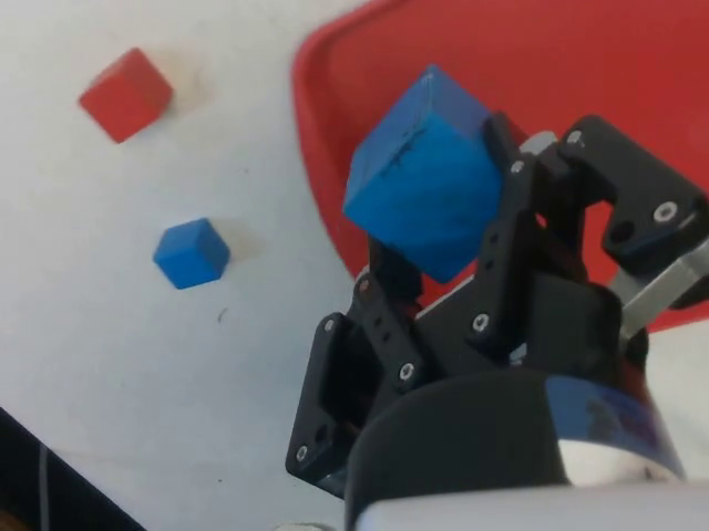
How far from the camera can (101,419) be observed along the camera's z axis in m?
0.554

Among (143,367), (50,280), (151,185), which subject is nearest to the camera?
(151,185)

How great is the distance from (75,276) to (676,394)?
1.374ft

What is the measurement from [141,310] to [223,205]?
116 millimetres

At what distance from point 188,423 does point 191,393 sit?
0.041 m

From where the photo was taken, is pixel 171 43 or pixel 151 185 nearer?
pixel 171 43

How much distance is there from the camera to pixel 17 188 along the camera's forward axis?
401mm

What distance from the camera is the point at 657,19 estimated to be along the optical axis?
30.7 cm

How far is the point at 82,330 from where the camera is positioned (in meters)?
0.481

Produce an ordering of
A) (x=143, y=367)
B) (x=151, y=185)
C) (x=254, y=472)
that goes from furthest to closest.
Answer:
(x=254, y=472), (x=143, y=367), (x=151, y=185)

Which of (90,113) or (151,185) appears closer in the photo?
(90,113)

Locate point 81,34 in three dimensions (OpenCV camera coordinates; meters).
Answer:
(-0.135, -0.119, 0.334)

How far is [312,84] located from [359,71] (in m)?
0.025

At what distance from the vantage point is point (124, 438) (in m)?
0.571

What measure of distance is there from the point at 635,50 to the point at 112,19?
24.9 cm

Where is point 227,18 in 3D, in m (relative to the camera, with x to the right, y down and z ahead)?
(-0.062, -0.124, 0.324)

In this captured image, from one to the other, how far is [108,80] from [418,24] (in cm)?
14.8

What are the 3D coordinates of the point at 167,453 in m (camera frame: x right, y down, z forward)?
(-0.162, 0.151, 0.581)

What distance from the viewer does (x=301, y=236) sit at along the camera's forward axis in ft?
1.344

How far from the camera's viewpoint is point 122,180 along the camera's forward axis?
391 mm

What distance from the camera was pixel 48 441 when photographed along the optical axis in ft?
1.909

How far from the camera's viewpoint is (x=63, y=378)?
0.522 meters

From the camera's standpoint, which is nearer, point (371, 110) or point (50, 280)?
point (371, 110)
